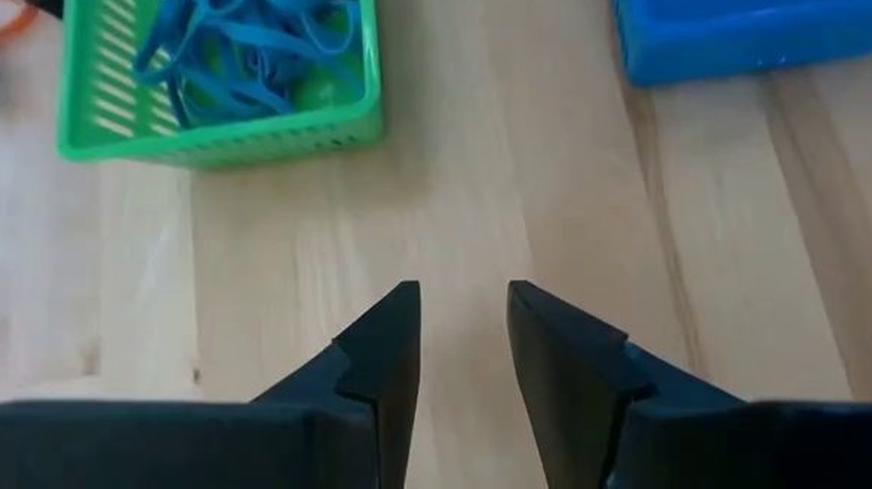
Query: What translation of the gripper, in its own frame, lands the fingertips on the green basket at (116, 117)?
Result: left 4.9 inches; up 1.3 inches; forward 3.4 inches
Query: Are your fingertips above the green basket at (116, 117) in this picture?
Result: no
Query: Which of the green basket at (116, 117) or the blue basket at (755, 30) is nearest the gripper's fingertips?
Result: the blue basket
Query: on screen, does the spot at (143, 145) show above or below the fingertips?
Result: above
